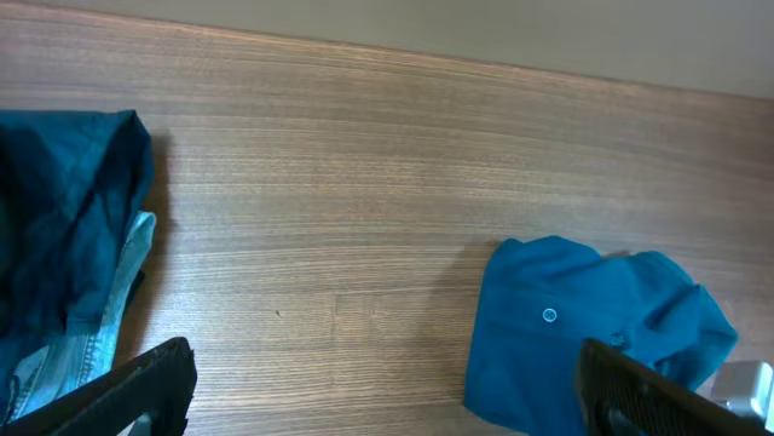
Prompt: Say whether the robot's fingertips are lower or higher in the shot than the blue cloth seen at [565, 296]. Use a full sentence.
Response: The robot's fingertips are lower in the shot.

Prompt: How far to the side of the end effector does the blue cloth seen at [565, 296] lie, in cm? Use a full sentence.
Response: The lateral move that lines the hand up with the blue cloth seen at [565, 296] is 17.0 cm to the right.

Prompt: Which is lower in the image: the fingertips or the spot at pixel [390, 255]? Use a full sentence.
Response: The fingertips are lower in the image.

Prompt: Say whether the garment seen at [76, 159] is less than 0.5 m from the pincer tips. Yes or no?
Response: Yes.

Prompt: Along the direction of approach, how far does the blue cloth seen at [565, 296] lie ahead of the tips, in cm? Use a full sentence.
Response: Along the tool axis, the blue cloth seen at [565, 296] sits beyond the tool tip by 23.3 cm.

